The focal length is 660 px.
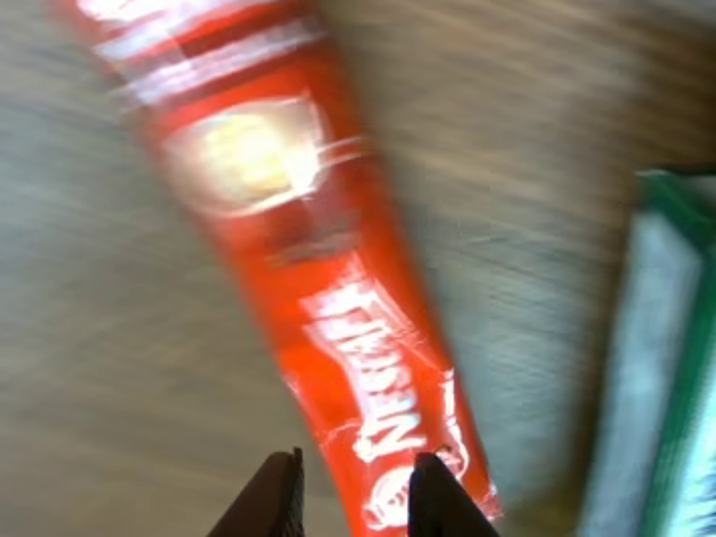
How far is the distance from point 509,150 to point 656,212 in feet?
0.09

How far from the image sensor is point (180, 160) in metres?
0.10

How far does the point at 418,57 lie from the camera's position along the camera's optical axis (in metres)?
0.10

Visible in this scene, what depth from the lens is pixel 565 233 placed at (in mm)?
117

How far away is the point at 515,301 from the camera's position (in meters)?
0.13

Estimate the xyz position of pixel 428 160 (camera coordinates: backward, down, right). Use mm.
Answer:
(-109, -18, 12)

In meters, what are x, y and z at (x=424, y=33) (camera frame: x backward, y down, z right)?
(-0.098, -0.036, 0.010)

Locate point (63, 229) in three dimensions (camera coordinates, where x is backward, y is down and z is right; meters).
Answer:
(-0.118, -0.007, -0.054)

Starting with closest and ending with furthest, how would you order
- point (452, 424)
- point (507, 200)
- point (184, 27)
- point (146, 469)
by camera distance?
1. point (184, 27)
2. point (507, 200)
3. point (452, 424)
4. point (146, 469)

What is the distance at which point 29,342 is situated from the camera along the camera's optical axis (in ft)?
0.44

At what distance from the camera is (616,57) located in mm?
99

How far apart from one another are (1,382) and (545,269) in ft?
0.38

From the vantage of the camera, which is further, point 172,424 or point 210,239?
point 172,424

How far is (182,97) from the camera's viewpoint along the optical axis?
9.9 centimetres

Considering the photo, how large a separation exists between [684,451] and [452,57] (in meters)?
0.07

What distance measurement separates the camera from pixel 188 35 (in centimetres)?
9.4

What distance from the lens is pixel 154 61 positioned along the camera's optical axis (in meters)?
0.10

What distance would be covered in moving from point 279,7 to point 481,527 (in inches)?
2.87

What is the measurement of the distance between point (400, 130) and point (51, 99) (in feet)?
0.19

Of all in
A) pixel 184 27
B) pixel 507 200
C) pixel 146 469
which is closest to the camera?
pixel 184 27

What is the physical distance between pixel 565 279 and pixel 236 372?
0.225 feet

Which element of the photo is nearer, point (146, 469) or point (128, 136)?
point (128, 136)
